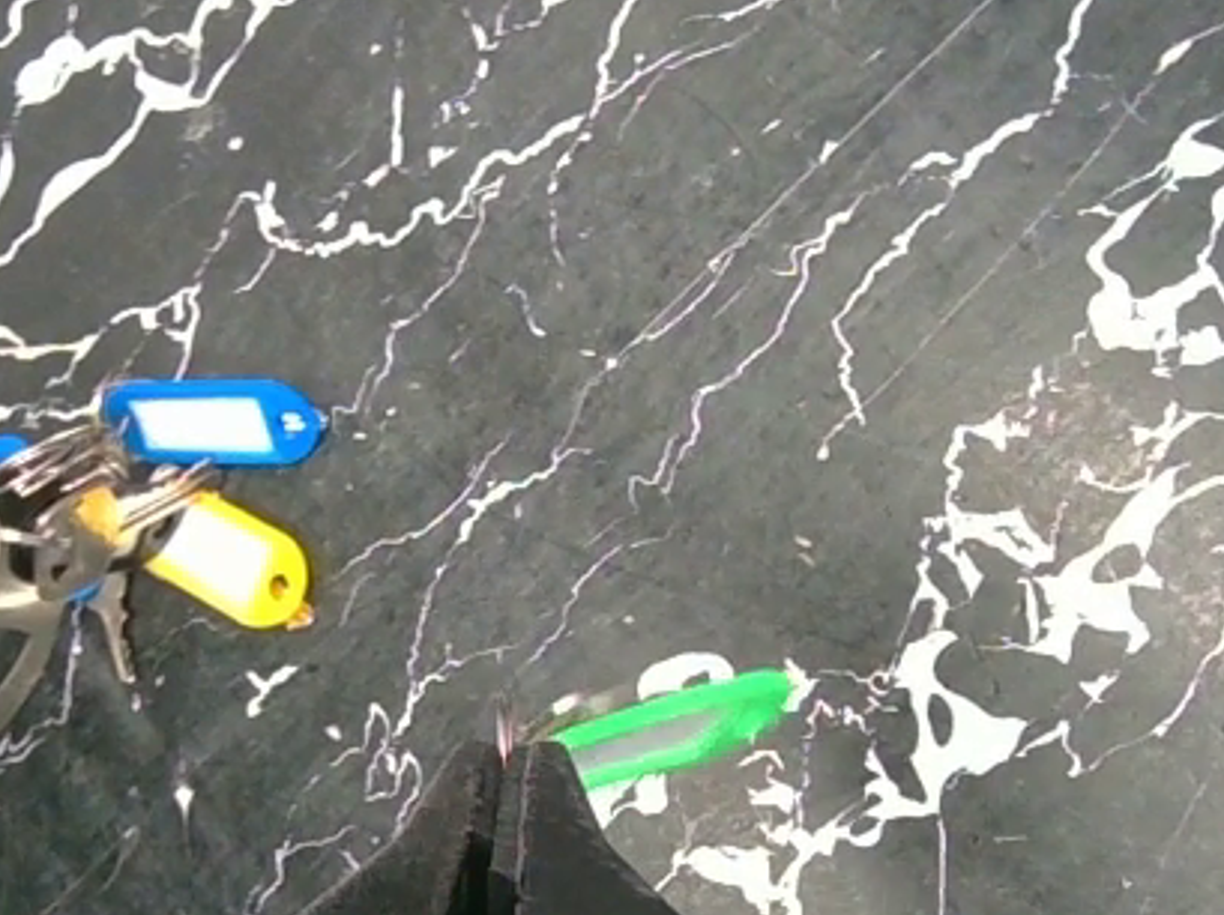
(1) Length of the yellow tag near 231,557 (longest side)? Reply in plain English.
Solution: Based on the photo, the length of the yellow tag near 231,557 is estimated at 1.3 in.
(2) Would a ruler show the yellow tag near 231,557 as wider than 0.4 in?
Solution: yes
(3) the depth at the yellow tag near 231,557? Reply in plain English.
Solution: The camera depth at the yellow tag near 231,557 is 11.2 in.
